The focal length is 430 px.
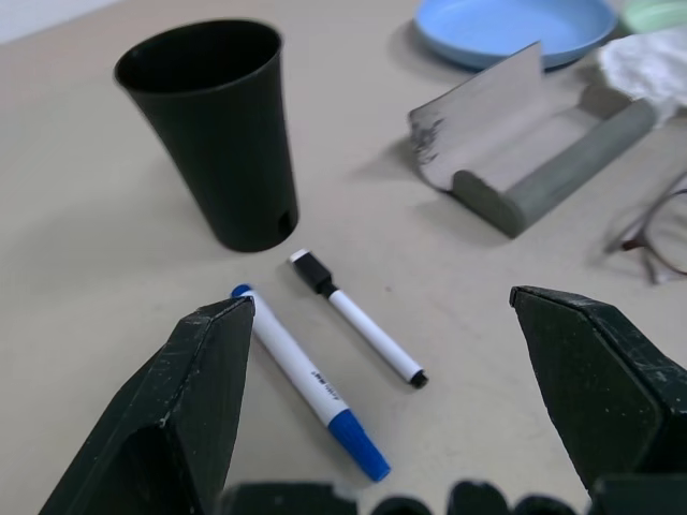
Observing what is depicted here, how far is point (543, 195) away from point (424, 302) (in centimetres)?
9.9

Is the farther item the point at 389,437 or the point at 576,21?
the point at 576,21

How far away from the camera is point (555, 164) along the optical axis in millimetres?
263

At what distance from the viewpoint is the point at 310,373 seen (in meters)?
0.193

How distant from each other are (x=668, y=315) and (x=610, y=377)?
0.623 feet

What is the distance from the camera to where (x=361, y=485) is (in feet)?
0.566

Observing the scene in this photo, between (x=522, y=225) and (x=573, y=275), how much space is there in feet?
0.130

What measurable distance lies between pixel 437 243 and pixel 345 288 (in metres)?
0.065

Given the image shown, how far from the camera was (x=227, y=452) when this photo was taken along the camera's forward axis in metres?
0.079

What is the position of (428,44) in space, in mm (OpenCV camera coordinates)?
(82, -206, 405)

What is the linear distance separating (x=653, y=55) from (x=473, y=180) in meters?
0.218

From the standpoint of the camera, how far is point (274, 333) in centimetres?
20.8

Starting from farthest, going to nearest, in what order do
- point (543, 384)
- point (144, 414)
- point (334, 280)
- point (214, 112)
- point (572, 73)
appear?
point (572, 73) > point (334, 280) > point (214, 112) > point (543, 384) > point (144, 414)

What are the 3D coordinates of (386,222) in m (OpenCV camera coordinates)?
(0.028, -0.023, 0.272)

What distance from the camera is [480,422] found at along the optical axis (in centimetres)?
19.1

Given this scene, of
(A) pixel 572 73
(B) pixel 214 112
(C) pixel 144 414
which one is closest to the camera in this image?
(C) pixel 144 414

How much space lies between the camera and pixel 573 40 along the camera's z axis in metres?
0.398

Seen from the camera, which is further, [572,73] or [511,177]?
[572,73]

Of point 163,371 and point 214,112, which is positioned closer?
point 163,371

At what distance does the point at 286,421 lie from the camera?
195 millimetres

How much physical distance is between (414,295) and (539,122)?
0.599 ft

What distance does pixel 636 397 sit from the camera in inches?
2.50

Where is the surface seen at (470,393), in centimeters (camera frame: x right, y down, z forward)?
(6.0, 6.4, 20.0)
